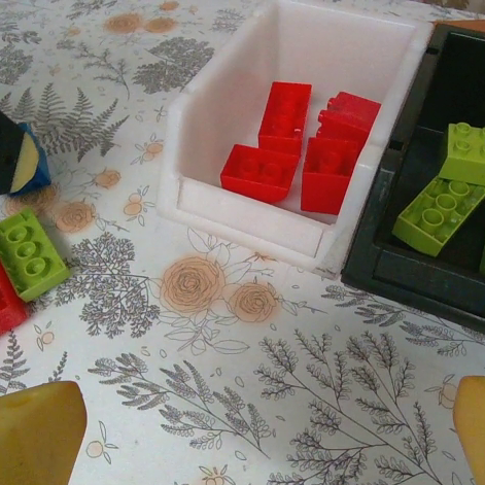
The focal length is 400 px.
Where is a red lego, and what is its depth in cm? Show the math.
Location: (287, 105)
Endpoints: (265, 113), (305, 120)
Apparent size = sqrt((305 - 265)^2 + (120 - 113)^2) = 41 px
Physical size ≈ 3.1 cm
Depth = focal length * physical size / apparent size = 400 * 3.1 / 41 = 30.2 cm
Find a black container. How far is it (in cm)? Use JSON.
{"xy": [480, 79], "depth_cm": 26.5}
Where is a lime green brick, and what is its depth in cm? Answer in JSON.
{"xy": [31, 262], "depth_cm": 25.4}
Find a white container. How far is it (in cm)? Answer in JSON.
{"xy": [326, 46], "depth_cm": 29.6}
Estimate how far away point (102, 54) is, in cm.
39.5
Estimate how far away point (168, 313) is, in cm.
24.6
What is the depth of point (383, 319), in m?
0.239
